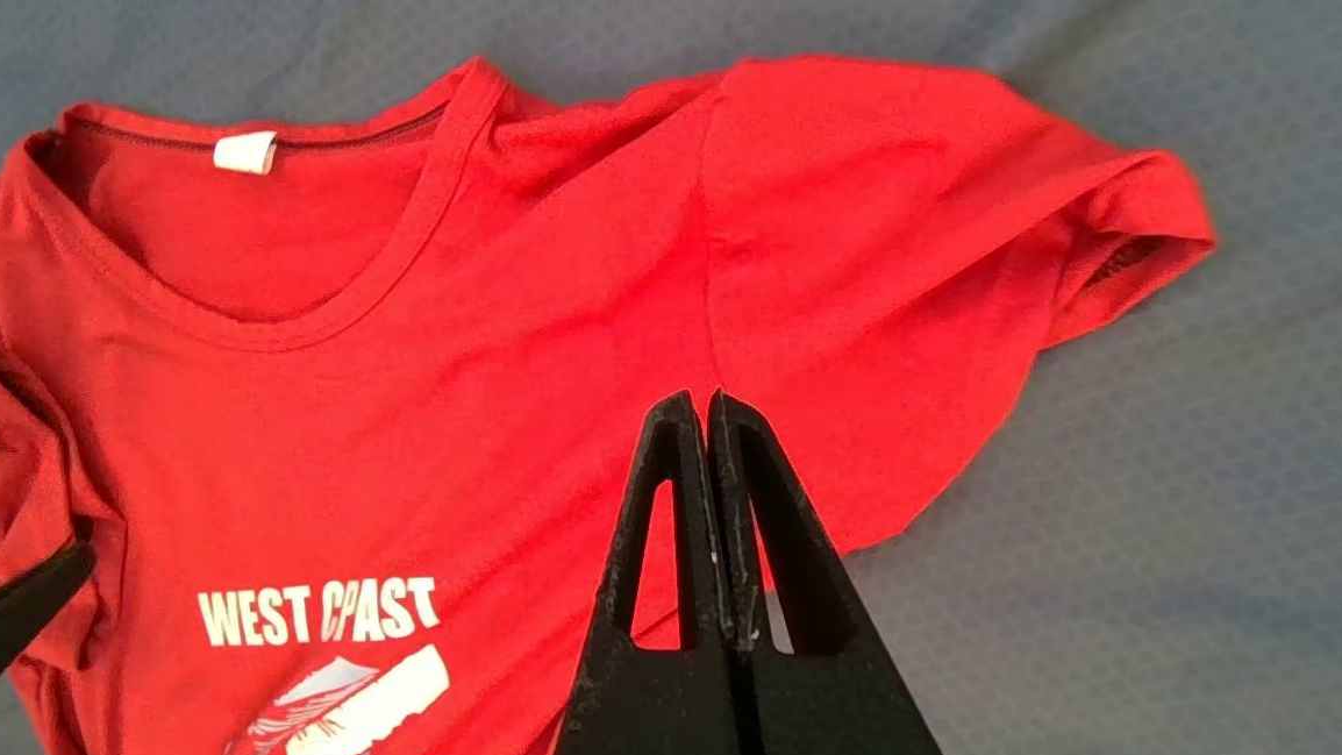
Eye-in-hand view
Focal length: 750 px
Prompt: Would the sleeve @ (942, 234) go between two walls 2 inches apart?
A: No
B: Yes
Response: A: No

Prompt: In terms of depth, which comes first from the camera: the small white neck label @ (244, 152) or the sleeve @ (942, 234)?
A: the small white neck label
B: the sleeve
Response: B: the sleeve

